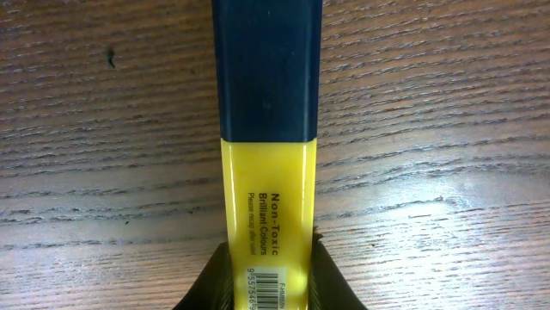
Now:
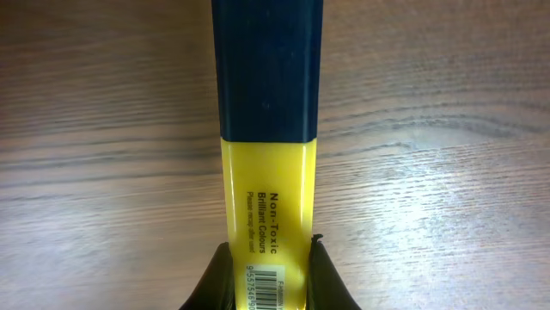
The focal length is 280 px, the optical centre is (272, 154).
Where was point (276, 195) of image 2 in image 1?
moved
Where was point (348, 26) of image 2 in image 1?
[359, 19]
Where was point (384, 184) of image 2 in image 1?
[417, 258]
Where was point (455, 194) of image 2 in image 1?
[527, 272]
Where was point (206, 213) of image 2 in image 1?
[155, 296]
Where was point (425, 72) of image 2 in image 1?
[483, 91]
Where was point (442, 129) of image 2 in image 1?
[507, 177]
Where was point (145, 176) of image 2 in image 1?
[63, 246]
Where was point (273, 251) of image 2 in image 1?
moved
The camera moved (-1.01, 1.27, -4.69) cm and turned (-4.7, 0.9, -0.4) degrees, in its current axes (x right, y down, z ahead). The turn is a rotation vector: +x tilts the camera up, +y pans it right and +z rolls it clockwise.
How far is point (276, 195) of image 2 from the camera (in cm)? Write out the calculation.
In image 1: it moved, so can't triangulate
Depth: about 7.3 cm
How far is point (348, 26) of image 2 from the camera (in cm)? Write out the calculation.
In image 1: (359, 19)
Lens distortion: small
Without the rotation = (359, 19) rotated by (4.7, -0.9, 0.4) degrees = (359, -9)
Shift in y = -9 - 26 = -35 px
Pixels from centre = -9 - 154 = -163 px
Depth = (focal length * move down - pixels from centre * move ahead) / shift = (280 * 1.27 - (-163) * (-4.69)) / (-35) = (355.6 - 764.47) / (-35) = -408.87 / (-35) = 11.7 cm
